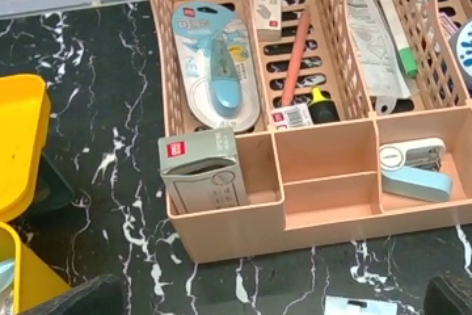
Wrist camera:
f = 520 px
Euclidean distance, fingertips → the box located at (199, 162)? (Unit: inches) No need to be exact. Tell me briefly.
9 in, roughly.
